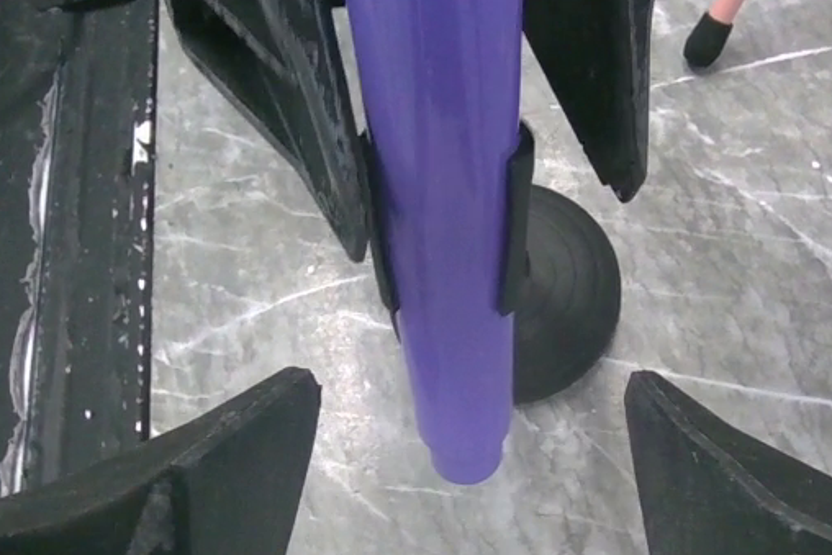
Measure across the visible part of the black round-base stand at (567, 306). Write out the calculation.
Actual size ≈ 9.4 cm
Edges: (556, 393), (581, 208)
Size in pixels = √((581 - 556)² + (393 - 208)²) = 187 px
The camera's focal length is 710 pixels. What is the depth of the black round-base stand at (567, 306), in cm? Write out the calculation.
Depth = focal length × actual size / size in pixels = 710 × 9.4 / 187 = 35.7 cm
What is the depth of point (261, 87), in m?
0.170
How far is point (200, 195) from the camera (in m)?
0.408
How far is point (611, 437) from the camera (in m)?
0.329
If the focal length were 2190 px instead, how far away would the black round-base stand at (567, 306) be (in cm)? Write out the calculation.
Depth = focal length × actual size / size in pixels = 2190 × 9.4 / 187 = 110.1 cm
